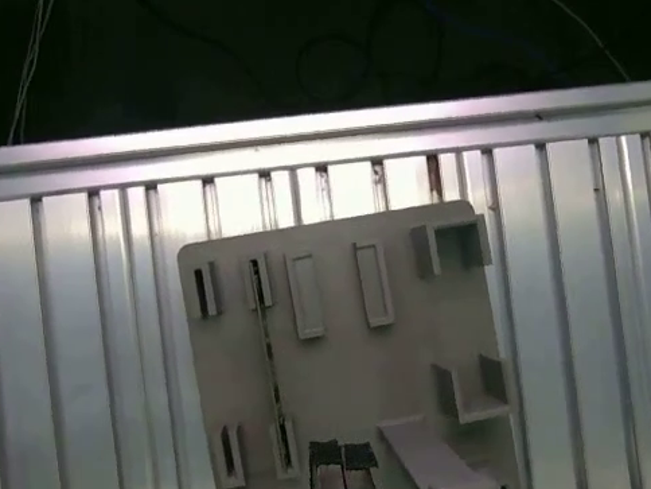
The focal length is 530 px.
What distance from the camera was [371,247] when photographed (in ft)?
1.179

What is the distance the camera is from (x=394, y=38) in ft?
4.075

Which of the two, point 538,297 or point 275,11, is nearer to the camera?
point 538,297

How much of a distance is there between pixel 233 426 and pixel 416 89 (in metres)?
1.050

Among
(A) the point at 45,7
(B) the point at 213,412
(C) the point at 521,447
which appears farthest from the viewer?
(A) the point at 45,7

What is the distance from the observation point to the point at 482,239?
1.100ft

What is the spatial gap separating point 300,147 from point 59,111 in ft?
3.321

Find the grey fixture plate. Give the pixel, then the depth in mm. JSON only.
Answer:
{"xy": [402, 375], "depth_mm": 363}

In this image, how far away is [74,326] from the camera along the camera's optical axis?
14.12 inches

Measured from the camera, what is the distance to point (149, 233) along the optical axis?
0.368 m

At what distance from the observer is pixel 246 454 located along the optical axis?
0.352 m

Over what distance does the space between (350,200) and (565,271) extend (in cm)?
16.3

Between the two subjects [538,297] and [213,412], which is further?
[538,297]

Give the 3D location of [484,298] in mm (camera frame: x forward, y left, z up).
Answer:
(372, -110, -38)

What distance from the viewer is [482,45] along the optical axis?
4.133 ft

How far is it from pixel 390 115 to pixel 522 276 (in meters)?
0.148

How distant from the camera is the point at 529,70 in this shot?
126.6 centimetres

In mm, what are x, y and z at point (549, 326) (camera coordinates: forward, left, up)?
(381, -159, -59)
